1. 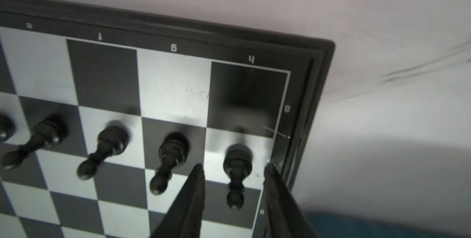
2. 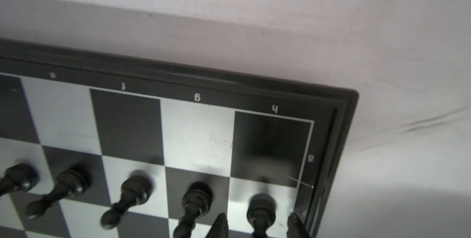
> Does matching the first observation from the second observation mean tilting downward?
Yes.
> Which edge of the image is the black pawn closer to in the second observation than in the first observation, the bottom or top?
Bottom.
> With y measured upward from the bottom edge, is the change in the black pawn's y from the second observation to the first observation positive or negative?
Positive.
